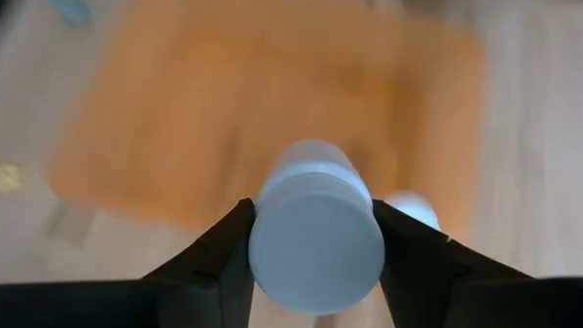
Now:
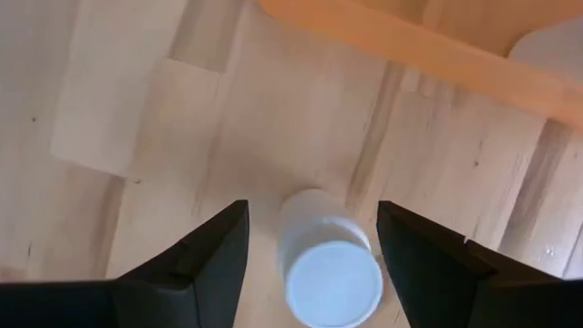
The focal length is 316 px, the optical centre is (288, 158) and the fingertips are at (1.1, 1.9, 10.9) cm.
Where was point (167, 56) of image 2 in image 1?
[46, 237]
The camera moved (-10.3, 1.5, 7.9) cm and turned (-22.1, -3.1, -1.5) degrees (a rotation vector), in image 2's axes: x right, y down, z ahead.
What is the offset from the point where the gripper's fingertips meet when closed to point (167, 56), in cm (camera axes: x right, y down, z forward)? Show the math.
Same point in image 1: (46, 237)
Lens distortion: small
With the camera's turn undone = (46, 237) rotated by (22.1, 3.1, 1.5) degrees = (75, 107)
Shift in x = 75 - 167 = -92 px
Pixels from centre = 75 - 288 = -213 px
Depth = (focal length · move right - pixels from centre · move ahead) / shift = (316 · (-10.3) - (-213) · 7.9) / (-92) = (-3254.8 - (-1682.7)) / (-92) = -1572.1 / (-92) = 17.1 cm
Right of the camera = (x - centre x) · depth / focal length = (167 - 288) · 17.1 / 316 = -6.5 cm
Down from the camera = (y - centre y) · depth / focal length = (56 - 158) · 17.1 / 316 = -5.5 cm
Offset = (right, down, depth) - fingertips = (-6.5, -5.5, 17.1) - (1.1, 1.9, 10.9) = (-7.6, -7.4, 6.2) cm
Would closing now pinch that exact spot? no
